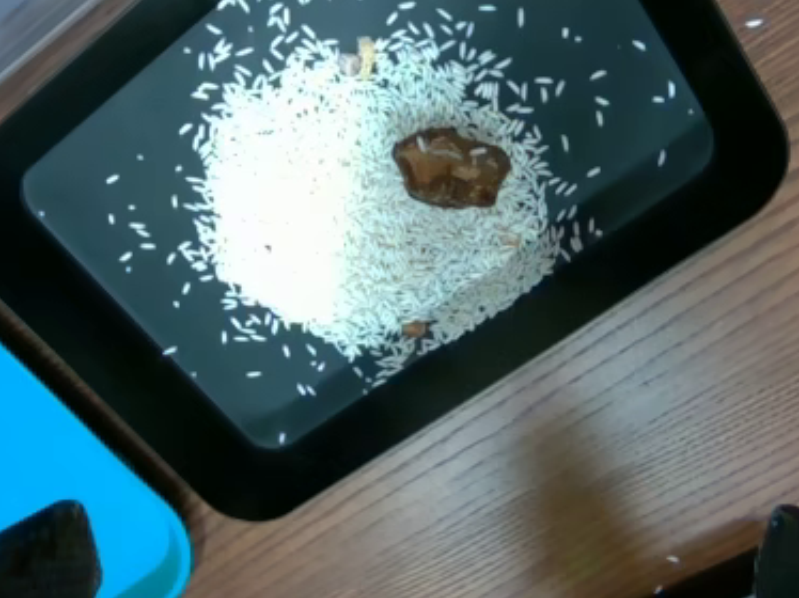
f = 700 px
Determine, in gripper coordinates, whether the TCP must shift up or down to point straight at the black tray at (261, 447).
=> down
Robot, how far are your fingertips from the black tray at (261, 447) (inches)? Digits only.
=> 10
